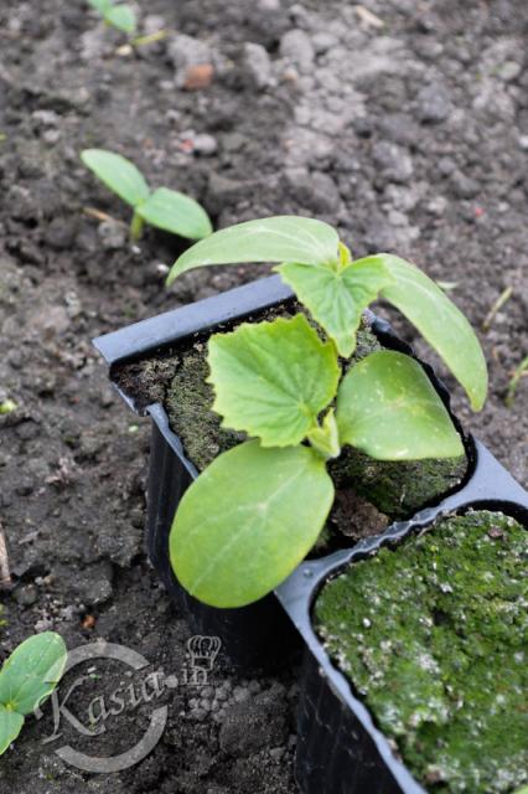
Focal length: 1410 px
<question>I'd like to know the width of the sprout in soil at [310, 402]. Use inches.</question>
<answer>The breadth of the sprout in soil at [310, 402] is about 3.1 in.</answer>
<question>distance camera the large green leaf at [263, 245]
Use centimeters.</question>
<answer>The distance between the lens and the large green leaf at [263, 245] is 33.2 cm.</answer>
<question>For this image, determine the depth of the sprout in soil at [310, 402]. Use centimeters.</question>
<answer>Relative to the camera, the sprout in soil at [310, 402] sits at a depth of 32.6 cm.</answer>
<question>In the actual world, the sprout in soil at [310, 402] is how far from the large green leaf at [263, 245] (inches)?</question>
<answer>Measured point to point, the sprout in soil at [310, 402] and the large green leaf at [263, 245] are 1.5 in apart.</answer>
